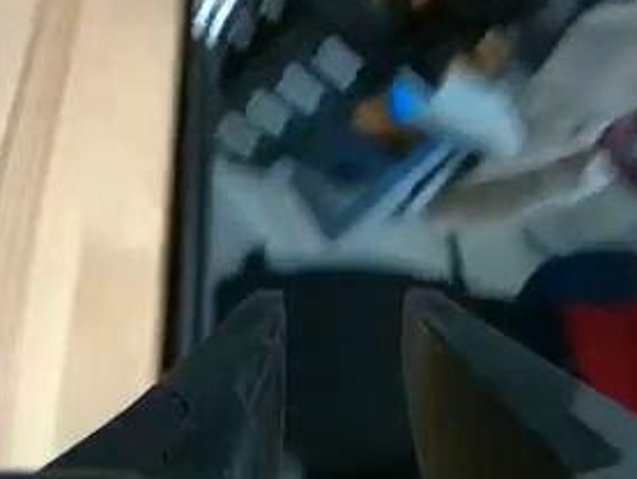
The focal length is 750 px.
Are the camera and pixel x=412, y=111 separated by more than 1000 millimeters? nope
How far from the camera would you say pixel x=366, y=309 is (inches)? 26.7 inches
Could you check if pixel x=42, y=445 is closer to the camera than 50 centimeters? yep
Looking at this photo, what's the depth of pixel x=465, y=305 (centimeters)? 73.4 centimeters
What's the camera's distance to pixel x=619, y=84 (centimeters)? 101.2 centimeters
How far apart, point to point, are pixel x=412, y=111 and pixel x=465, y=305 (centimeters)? 21.9 centimeters
